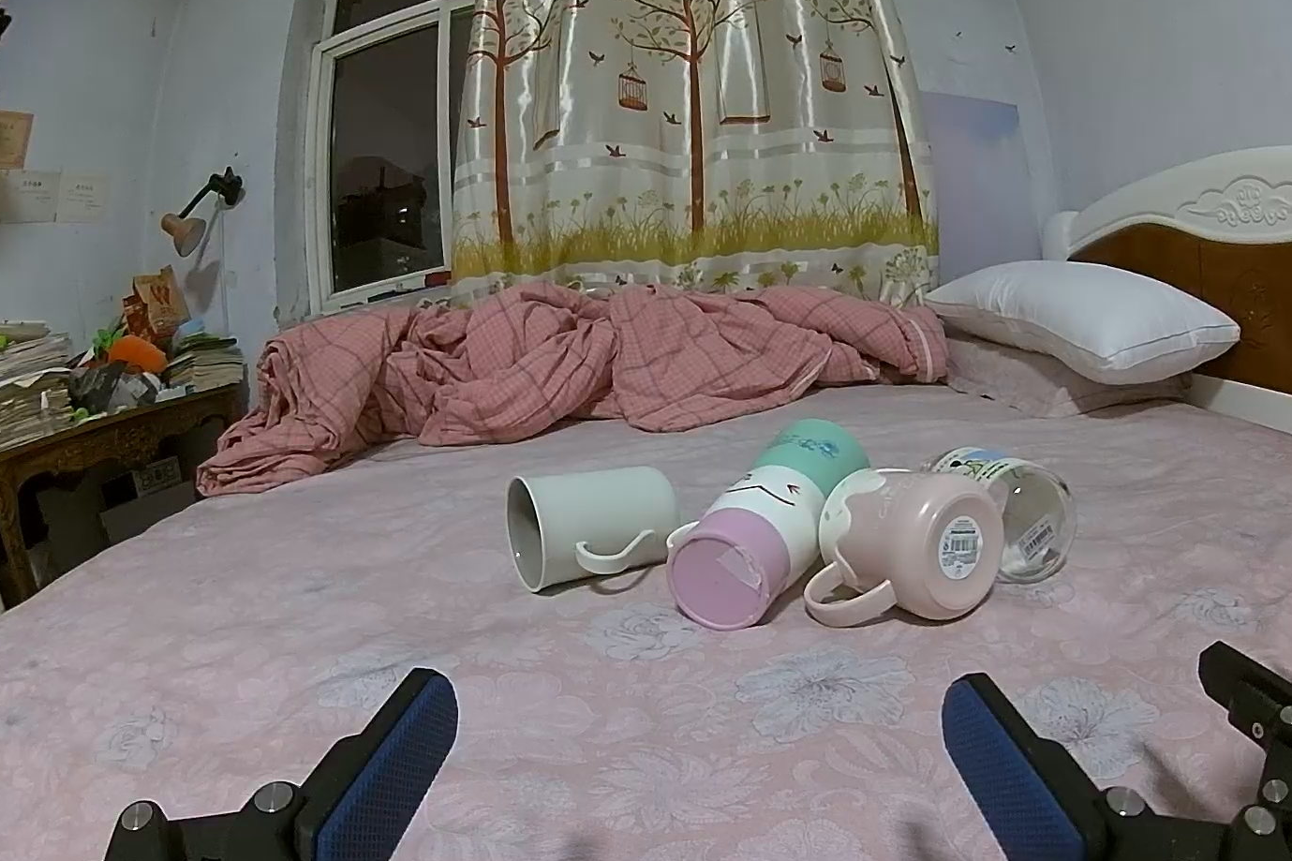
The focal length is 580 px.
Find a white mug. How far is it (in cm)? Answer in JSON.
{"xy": [591, 526], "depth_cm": 37.8}
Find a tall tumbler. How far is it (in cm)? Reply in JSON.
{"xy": [760, 529], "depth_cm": 32.8}
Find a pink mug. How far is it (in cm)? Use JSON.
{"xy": [924, 539], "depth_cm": 28.3}
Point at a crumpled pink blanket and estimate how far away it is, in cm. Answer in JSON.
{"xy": [586, 361], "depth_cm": 102.7}
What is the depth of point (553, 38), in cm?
105.6
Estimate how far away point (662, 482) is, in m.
0.421
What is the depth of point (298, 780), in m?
0.189
